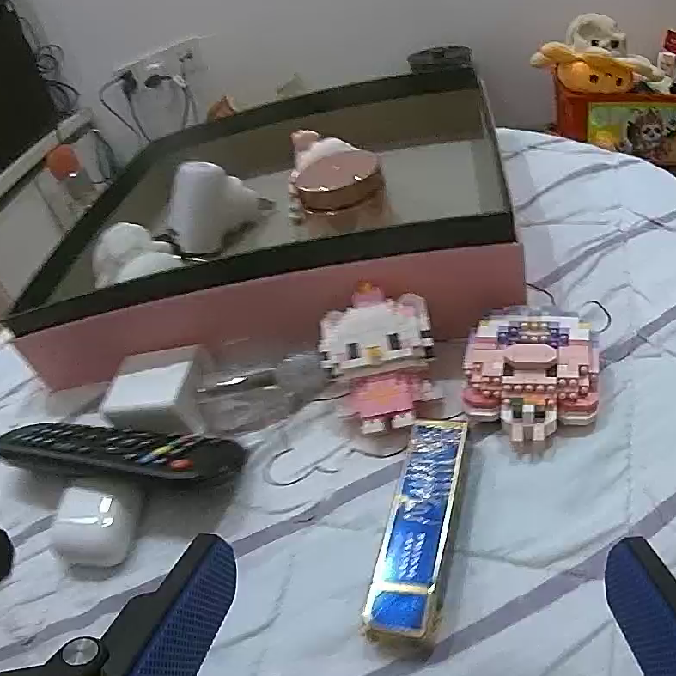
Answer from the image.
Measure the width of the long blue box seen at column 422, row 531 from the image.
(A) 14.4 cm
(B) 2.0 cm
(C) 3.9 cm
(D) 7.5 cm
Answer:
(B) 2.0 cm
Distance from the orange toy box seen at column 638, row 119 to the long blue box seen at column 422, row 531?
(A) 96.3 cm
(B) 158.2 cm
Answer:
(A) 96.3 cm
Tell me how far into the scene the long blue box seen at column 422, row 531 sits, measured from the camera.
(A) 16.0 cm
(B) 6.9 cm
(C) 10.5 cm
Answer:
(A) 16.0 cm
